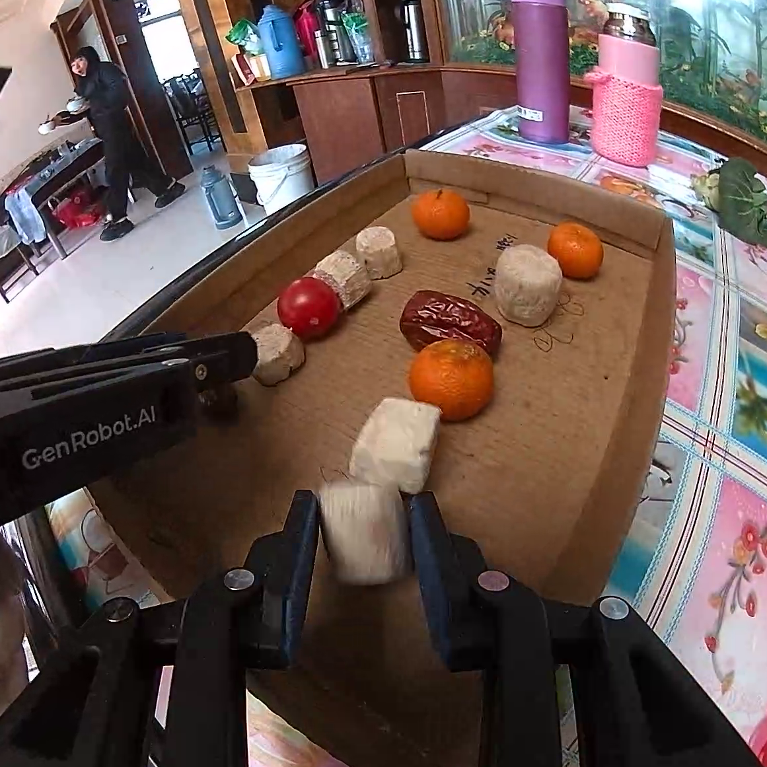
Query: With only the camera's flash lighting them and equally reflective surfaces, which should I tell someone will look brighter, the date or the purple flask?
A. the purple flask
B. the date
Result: B.
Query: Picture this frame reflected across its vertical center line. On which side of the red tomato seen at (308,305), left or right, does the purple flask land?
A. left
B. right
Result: A.
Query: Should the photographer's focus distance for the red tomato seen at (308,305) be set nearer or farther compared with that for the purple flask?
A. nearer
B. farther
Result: A.
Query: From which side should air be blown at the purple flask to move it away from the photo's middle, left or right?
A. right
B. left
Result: B.
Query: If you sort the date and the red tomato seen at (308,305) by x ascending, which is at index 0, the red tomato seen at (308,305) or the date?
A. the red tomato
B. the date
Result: A.
